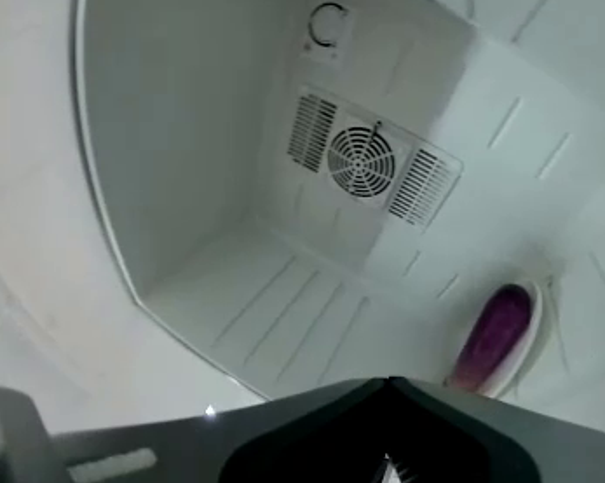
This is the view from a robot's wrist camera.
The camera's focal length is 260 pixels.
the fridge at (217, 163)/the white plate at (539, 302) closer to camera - The white plate.
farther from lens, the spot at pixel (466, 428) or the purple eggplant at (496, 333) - The purple eggplant at (496, 333).
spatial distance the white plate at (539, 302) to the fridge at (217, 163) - 15.0 inches.
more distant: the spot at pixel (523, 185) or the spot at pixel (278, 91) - The spot at pixel (278, 91).
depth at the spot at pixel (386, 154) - 10.7 inches.
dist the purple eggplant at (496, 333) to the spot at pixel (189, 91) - 14.4 inches.
